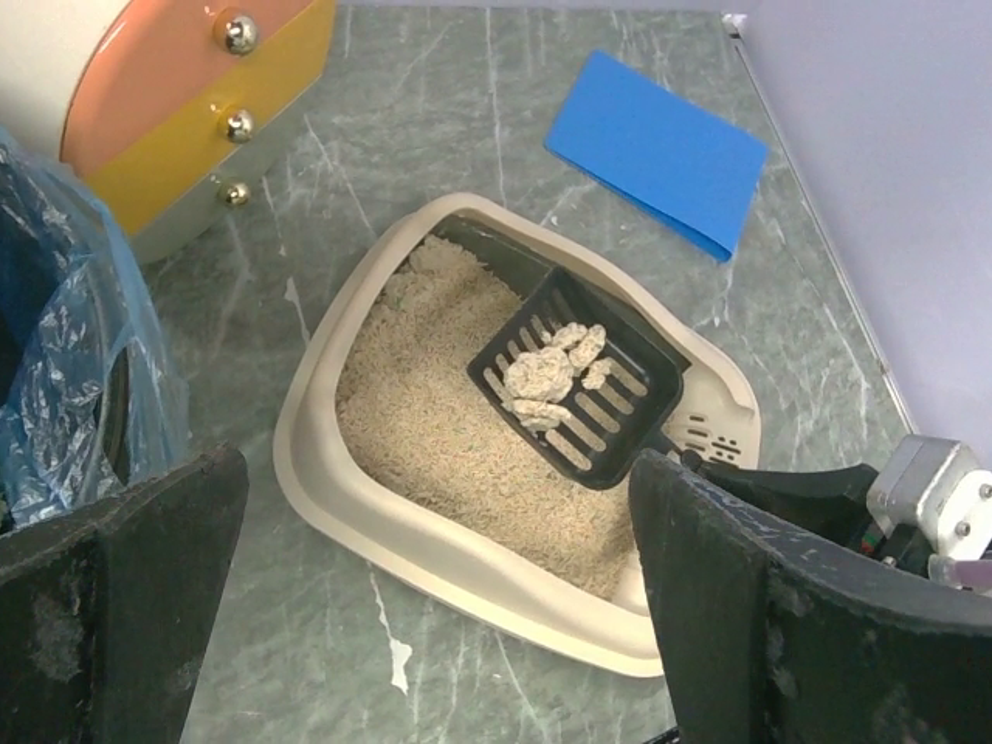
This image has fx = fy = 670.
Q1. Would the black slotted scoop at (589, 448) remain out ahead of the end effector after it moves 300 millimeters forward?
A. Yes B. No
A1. B

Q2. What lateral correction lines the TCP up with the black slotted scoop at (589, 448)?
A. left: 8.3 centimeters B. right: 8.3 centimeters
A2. B

